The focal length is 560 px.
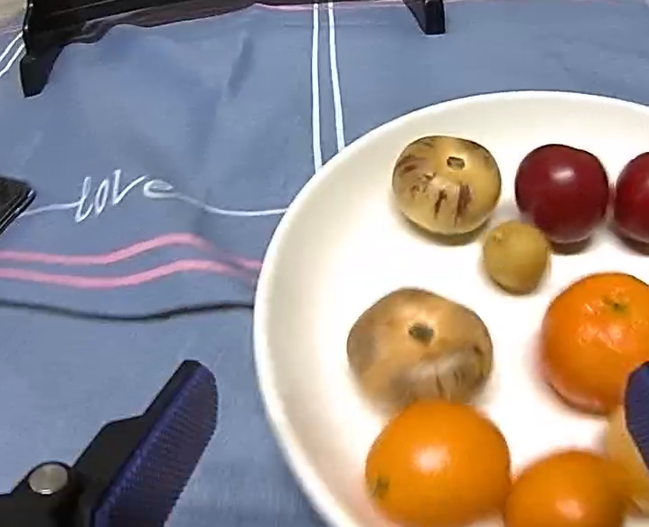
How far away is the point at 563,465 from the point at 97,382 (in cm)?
16.4

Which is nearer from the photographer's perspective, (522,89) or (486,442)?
(486,442)

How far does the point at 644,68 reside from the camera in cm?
32.8

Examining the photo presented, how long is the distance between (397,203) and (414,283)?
0.035 metres

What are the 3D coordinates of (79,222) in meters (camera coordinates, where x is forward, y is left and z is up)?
(0.264, 0.126, 0.018)

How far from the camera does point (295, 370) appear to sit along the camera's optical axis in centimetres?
16.9

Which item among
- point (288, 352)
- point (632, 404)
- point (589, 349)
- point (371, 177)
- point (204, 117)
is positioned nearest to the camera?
point (632, 404)

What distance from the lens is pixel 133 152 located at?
0.298m

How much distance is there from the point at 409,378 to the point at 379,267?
7.2cm

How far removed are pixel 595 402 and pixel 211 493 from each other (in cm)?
12.4

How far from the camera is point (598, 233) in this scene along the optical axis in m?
0.223

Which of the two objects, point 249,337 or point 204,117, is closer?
point 249,337

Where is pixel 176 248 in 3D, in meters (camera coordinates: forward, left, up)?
(0.230, 0.063, 0.006)

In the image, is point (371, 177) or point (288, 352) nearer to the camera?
point (288, 352)

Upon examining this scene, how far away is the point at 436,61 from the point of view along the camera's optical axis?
371 millimetres

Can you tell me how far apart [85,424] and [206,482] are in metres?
0.053

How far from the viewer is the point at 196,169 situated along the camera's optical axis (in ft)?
0.941

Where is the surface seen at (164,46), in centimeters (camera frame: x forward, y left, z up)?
(39.3, 12.8, 16.2)

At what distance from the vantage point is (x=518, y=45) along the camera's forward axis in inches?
14.57

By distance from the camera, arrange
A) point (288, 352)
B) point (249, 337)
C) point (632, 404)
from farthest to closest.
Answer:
point (249, 337) → point (288, 352) → point (632, 404)

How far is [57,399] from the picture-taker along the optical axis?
0.193m

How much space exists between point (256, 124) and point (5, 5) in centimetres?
110.2

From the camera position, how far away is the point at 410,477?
0.127m
